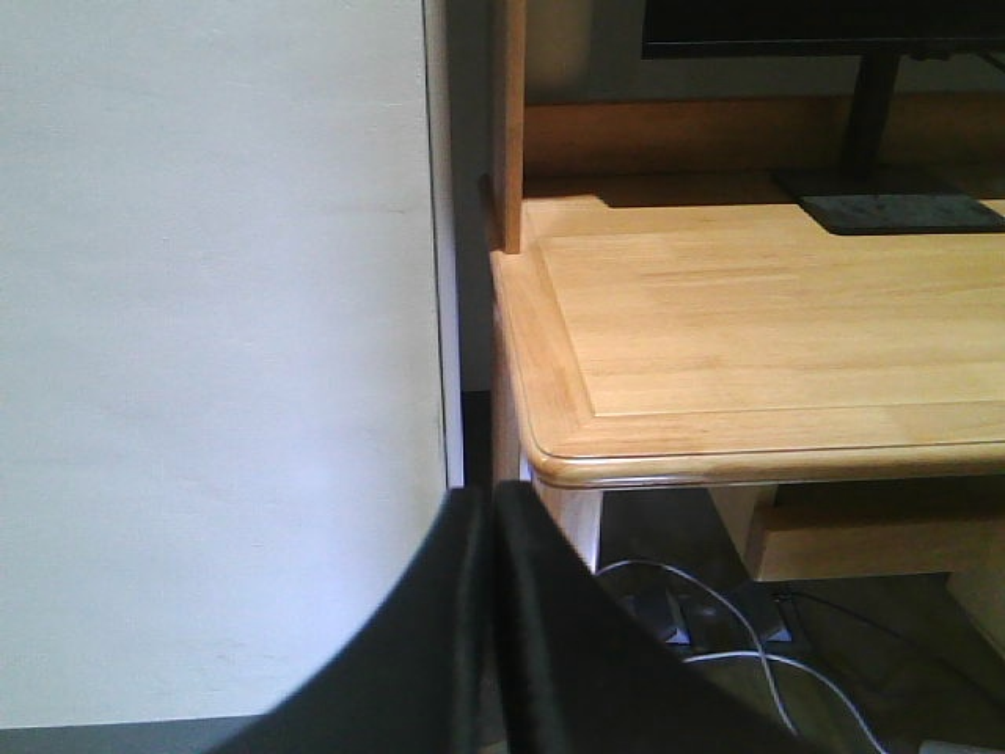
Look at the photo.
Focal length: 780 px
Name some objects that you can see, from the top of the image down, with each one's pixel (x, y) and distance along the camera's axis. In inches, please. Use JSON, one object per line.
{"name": "black computer monitor", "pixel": [859, 195], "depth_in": 31.7}
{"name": "white partition panel", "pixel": [222, 407], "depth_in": 30.4}

